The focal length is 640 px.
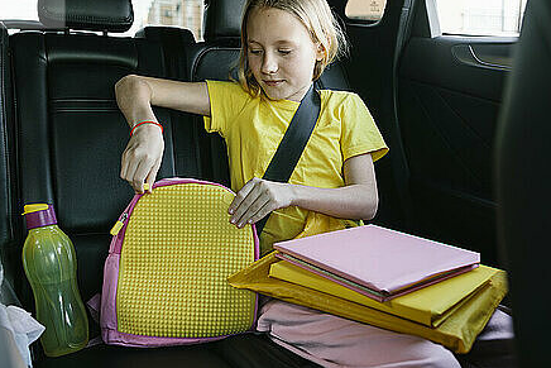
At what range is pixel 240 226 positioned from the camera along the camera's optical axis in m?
1.21

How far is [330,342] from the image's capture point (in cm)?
102

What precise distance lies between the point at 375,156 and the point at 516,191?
44.7 inches

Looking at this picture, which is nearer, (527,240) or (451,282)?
(527,240)

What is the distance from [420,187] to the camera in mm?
1667

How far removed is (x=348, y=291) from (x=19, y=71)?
36.4 inches

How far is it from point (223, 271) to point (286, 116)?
17.0 inches

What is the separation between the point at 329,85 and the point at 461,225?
48cm

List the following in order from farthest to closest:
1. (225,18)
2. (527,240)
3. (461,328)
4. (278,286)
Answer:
1. (225,18)
2. (278,286)
3. (461,328)
4. (527,240)

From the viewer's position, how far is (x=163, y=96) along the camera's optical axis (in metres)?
1.43

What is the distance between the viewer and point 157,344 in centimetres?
117

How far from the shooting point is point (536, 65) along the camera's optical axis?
1.12 feet

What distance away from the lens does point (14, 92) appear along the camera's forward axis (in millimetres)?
1427

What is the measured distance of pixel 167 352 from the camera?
1.15m

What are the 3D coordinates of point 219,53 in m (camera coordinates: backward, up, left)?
(-1.65, 0.33, 0.14)

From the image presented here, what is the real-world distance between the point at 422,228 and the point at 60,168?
91 cm

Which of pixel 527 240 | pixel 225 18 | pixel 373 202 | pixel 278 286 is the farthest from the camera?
pixel 225 18

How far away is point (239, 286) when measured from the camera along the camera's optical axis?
44.5 inches

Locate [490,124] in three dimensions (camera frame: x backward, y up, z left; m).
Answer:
(-1.45, 0.13, -0.48)

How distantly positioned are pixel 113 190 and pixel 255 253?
0.42 metres

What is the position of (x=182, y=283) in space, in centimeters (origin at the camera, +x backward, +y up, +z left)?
(-117, -18, 17)

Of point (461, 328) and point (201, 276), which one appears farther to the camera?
point (201, 276)
